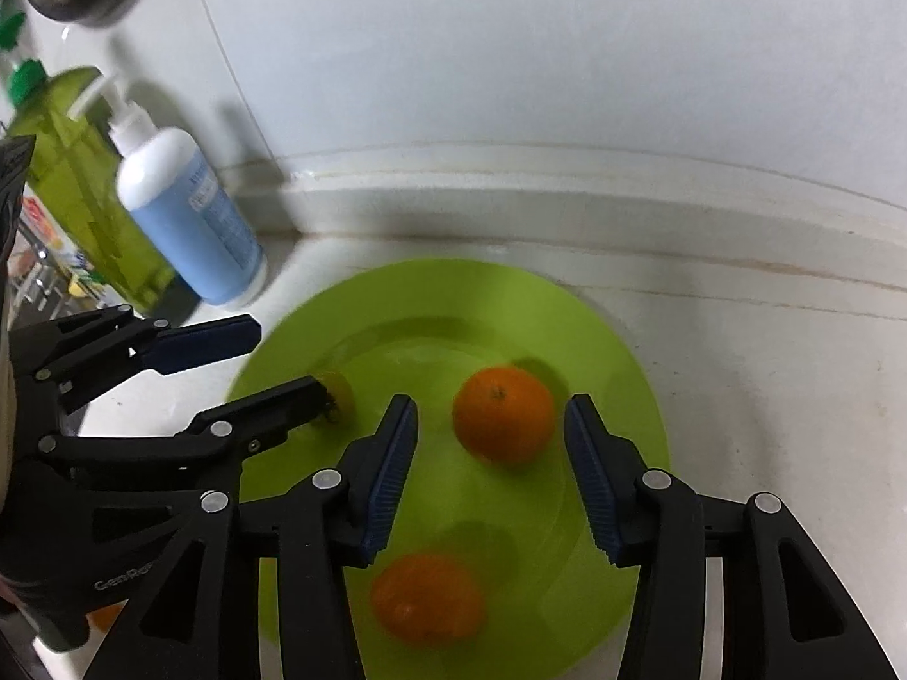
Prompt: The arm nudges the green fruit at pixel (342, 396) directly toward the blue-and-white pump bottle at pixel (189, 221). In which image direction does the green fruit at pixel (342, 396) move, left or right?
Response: left

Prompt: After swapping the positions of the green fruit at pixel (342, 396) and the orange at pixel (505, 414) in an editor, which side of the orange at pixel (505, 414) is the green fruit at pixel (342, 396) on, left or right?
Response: right

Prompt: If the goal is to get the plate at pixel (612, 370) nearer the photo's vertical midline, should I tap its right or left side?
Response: right

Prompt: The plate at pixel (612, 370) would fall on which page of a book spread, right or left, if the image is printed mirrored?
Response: left

